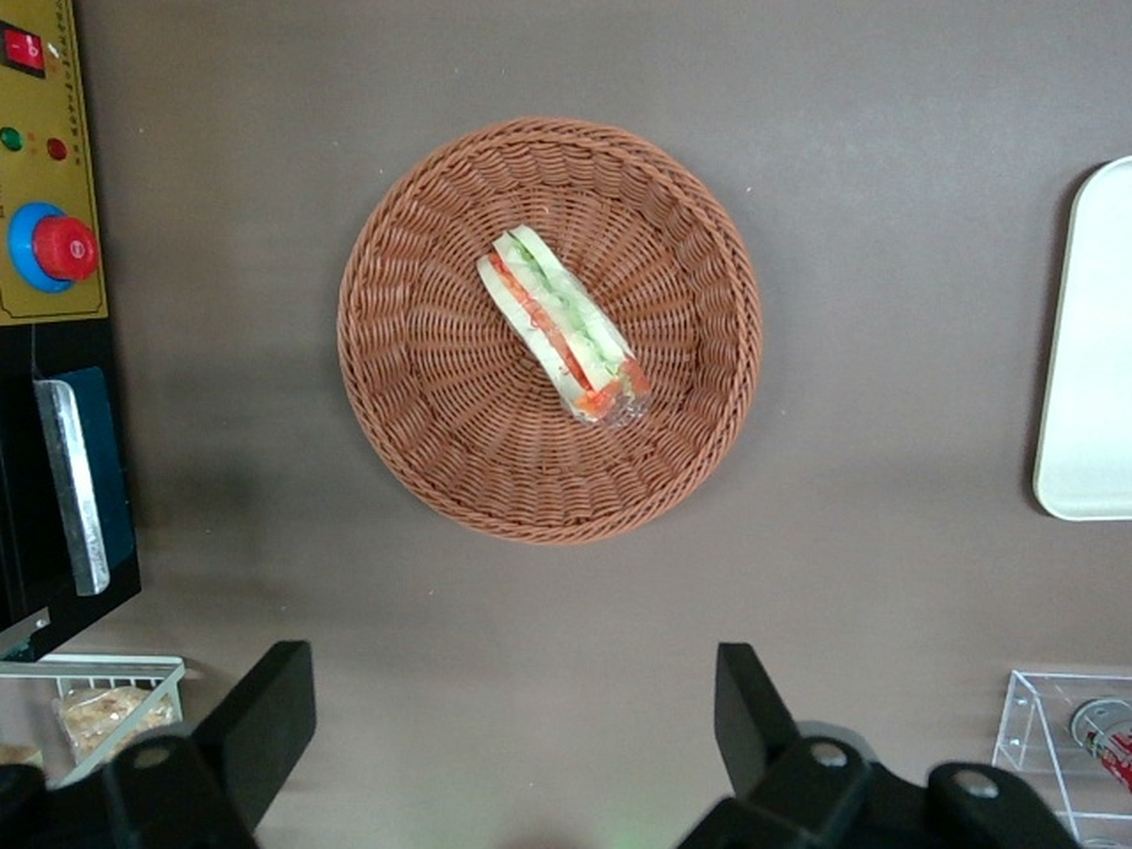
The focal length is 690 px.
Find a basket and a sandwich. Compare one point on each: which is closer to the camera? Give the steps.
Basket: at (425, 425), depth ≈ 52.7 cm
Sandwich: at (559, 324), depth ≈ 42.5 cm
Compare the depths: 42.5 < 52.7
Closer to the camera: sandwich
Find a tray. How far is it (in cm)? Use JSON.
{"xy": [1083, 354], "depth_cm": 49.6}
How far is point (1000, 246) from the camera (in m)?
0.487
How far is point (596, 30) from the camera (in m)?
0.466
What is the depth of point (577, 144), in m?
0.439
